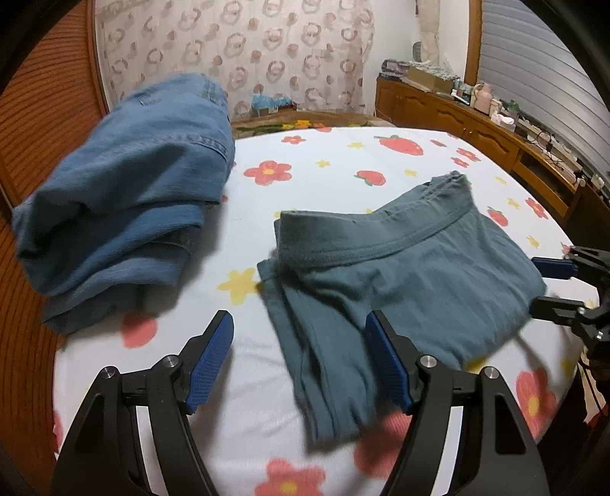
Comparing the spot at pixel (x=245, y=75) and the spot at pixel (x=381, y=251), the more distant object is the spot at pixel (x=245, y=75).
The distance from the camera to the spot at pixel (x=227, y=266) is 0.174 m.
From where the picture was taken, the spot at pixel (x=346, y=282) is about 0.137 m away.
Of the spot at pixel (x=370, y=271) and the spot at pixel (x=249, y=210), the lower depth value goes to the spot at pixel (x=370, y=271).
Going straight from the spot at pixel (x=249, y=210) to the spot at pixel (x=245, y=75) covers 1.956 m.
